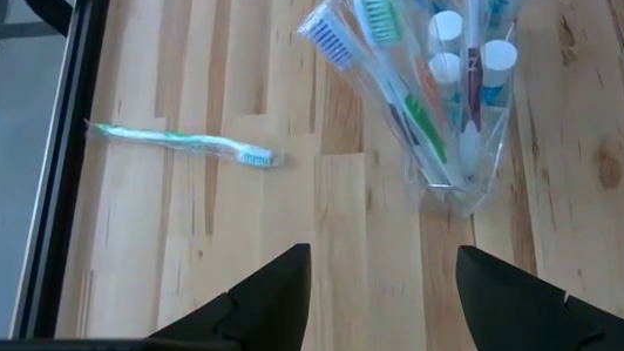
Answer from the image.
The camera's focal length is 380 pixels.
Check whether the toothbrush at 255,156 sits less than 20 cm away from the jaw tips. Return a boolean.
False
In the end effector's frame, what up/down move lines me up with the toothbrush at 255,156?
Down: 2.1 cm
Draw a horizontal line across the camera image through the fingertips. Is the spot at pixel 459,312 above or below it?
Below
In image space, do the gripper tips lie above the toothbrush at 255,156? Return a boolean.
False
